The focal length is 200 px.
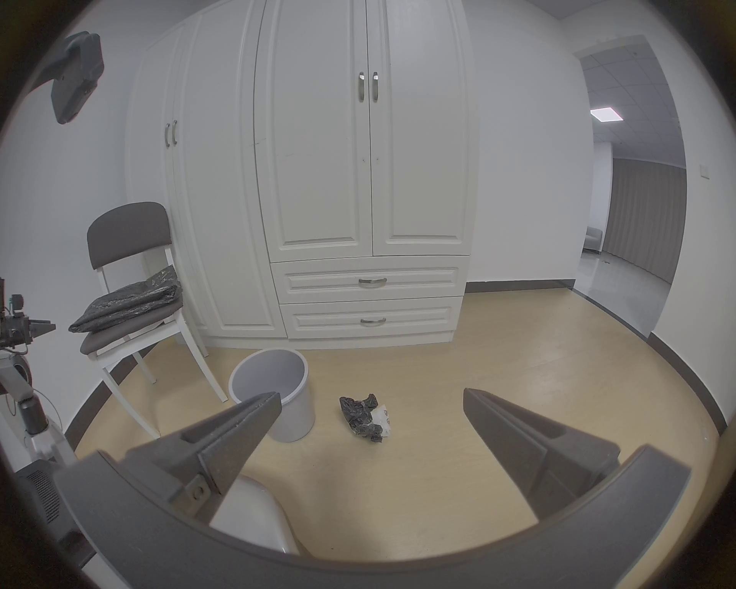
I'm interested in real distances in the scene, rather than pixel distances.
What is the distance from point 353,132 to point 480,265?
1.250m

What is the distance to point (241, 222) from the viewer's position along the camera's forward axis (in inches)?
25.26

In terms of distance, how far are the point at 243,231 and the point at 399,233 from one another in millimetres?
591

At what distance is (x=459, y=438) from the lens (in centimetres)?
50.8

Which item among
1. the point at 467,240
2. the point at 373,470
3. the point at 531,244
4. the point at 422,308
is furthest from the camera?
the point at 531,244

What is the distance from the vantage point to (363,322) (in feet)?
2.814

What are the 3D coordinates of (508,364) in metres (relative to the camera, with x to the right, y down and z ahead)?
(0.650, 0.318, 0.767)

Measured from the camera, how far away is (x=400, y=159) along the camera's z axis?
58.0cm

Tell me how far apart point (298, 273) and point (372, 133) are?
566mm

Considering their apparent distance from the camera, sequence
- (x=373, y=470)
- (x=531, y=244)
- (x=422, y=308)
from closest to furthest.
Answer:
(x=373, y=470)
(x=422, y=308)
(x=531, y=244)

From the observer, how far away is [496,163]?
1.015 metres

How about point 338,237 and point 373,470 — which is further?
point 338,237

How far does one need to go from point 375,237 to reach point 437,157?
1.188 ft

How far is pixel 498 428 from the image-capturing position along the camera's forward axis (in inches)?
2.36

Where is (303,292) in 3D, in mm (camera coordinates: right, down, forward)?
(-261, -11, 782)

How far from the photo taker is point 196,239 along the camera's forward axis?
65.0 cm

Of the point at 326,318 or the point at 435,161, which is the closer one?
the point at 435,161

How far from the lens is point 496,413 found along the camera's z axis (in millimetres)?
63

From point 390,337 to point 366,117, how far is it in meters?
0.880

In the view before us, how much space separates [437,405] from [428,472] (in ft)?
0.801

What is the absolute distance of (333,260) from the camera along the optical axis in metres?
0.730

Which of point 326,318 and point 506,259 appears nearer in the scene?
point 326,318

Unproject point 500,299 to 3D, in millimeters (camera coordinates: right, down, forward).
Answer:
(1012, 32, 1332)
